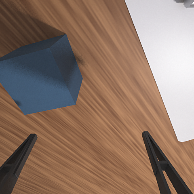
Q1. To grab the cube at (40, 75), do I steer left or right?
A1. left

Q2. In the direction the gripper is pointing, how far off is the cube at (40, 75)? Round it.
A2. 2 cm

